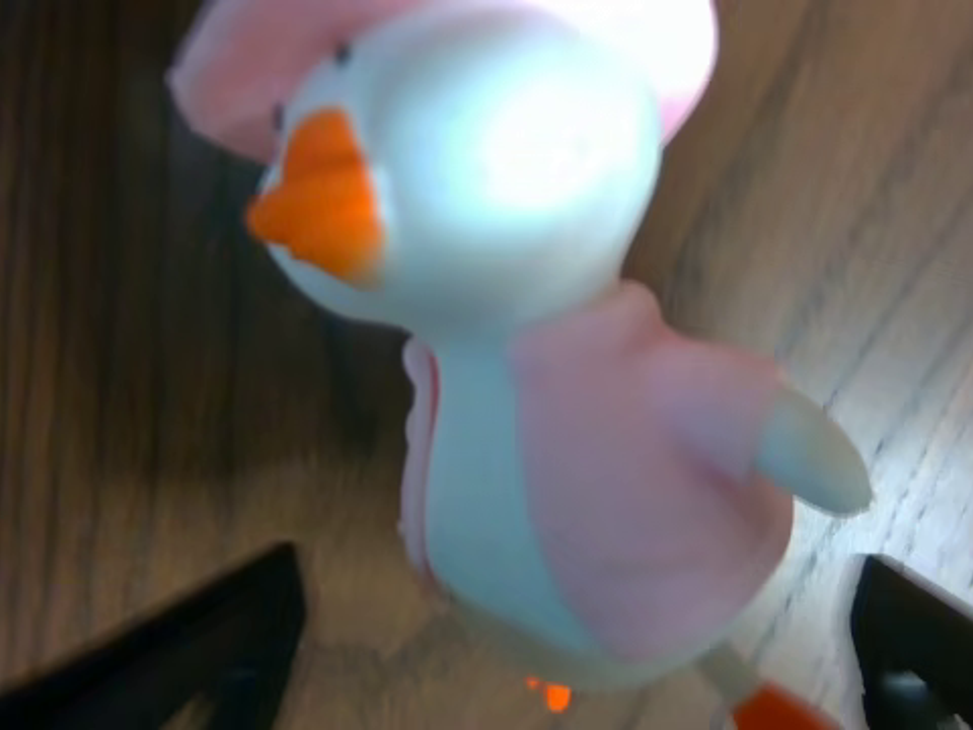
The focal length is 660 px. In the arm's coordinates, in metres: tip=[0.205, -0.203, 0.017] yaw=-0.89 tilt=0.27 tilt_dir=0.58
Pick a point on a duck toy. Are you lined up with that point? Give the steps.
Duck toy: at (455, 122)
Going straight down, the gripper lands at: (572, 603)
Gap right in the picture ≈ -0.012 m
Gap up in the picture ≈ 0.063 m
Picture right, in the arm's axes = (cos(yaw), sin(yaw)) = (cos(-0.89), sin(-0.89)) = (0.629, -0.777)
Picture up, in the arm's axes = (-sin(yaw), cos(yaw)) = (0.777, 0.629)
Move = gap right × picture right + gap up × picture up = -0.012 × (0.629, -0.777) + 0.063 × (0.777, 0.629) = (0.041, 0.049) m
Target = tip + move = (0.205, -0.203) + (0.041, 0.049) = (0.246, -0.154) m
Length of the move = √(0.041² + 0.049²) = 0.064 m
Lined up (within 0.02 m)? 0.064 ≥ 0.02, so no
